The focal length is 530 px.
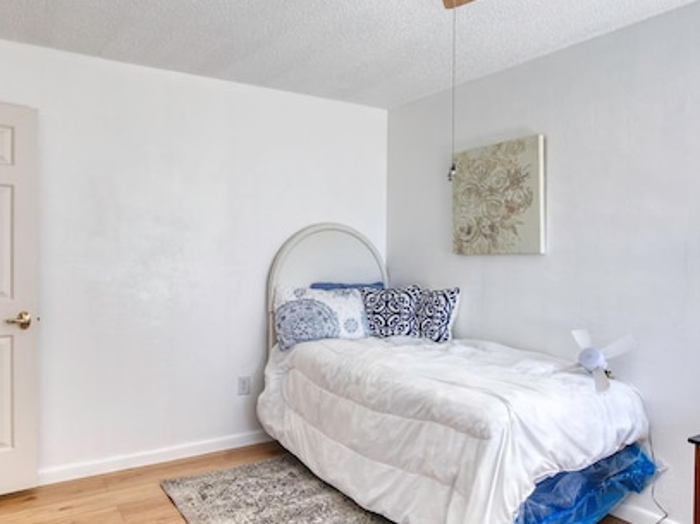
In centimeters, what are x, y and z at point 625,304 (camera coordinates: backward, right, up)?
(-259, 131, -20)

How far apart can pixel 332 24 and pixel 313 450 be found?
2.19 m

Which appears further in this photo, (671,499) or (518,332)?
(518,332)

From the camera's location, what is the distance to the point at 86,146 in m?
2.95

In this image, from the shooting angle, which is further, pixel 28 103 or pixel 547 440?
pixel 28 103

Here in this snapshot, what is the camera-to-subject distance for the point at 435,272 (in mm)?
3680

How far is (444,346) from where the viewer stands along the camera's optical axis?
10.2 feet

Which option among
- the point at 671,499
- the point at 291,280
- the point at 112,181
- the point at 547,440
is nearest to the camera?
the point at 547,440

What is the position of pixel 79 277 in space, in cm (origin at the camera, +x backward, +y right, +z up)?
(-293, -150, -8)

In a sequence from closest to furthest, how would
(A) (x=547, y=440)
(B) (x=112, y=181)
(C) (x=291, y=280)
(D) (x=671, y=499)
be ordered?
(A) (x=547, y=440), (D) (x=671, y=499), (B) (x=112, y=181), (C) (x=291, y=280)

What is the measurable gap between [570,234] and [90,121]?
270 cm

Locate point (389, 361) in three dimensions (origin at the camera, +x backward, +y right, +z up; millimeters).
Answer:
(-2679, 195, -495)

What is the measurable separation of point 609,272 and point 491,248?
73 centimetres

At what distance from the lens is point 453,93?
11.6ft

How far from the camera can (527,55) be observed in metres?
2.96

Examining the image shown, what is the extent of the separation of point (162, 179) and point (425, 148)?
70.5 inches

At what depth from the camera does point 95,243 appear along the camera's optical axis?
2.97m

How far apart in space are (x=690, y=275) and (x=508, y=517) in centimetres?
132

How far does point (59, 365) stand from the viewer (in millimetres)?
2883

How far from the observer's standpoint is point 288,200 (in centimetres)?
364

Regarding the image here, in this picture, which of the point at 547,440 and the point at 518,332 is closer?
the point at 547,440

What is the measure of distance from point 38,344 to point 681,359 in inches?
123

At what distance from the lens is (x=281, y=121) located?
11.8 ft
